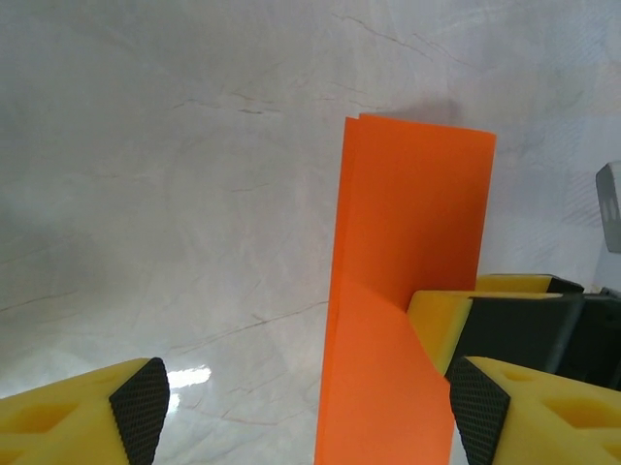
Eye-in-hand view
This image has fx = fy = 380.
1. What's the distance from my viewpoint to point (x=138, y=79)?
approximately 10.6 centimetres
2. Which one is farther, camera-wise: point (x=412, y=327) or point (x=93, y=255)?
point (x=412, y=327)
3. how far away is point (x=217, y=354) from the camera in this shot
approximately 14.0 centimetres
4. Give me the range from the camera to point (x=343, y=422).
approximately 19.1 centimetres
